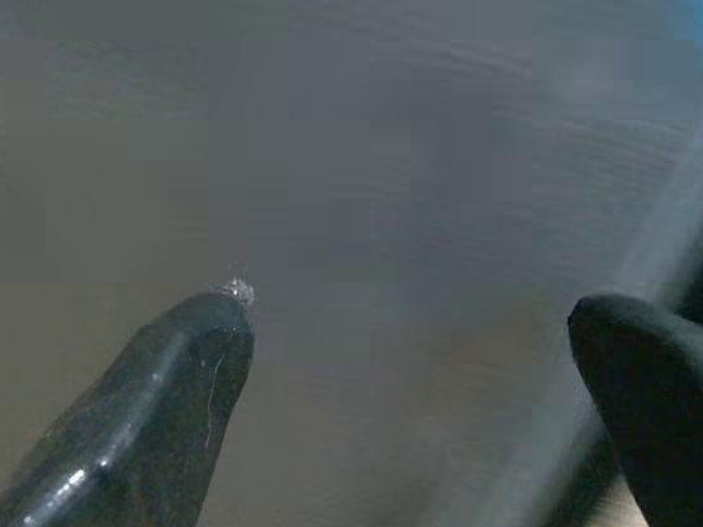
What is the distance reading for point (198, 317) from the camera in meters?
0.08

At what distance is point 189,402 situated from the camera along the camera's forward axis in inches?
2.75

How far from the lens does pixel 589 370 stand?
92mm

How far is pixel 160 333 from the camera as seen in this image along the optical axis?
74mm

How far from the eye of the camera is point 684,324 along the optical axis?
71 millimetres

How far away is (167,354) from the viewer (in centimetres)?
6.9

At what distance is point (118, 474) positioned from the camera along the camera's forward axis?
0.06 meters

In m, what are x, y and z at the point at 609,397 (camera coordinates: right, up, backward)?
(0.046, -0.024, -0.088)

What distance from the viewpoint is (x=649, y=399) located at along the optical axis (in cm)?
7.4

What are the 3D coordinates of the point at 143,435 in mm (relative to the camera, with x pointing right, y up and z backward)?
(-25, -20, -61)

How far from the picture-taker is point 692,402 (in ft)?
0.21
